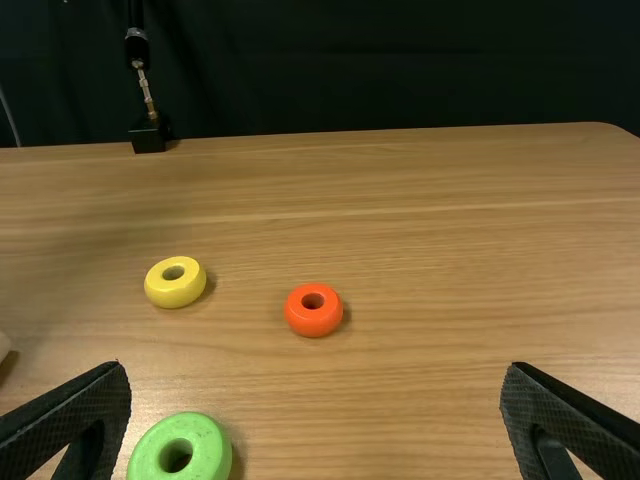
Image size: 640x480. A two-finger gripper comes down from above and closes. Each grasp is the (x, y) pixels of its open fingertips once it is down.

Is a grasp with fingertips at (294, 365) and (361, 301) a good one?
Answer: No

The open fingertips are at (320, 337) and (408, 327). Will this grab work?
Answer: No

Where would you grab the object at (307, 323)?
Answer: [[271, 319], [357, 314]]

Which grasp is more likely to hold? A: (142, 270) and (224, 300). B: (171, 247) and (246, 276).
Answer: A

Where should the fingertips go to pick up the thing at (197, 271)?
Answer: [[135, 302], [218, 274]]

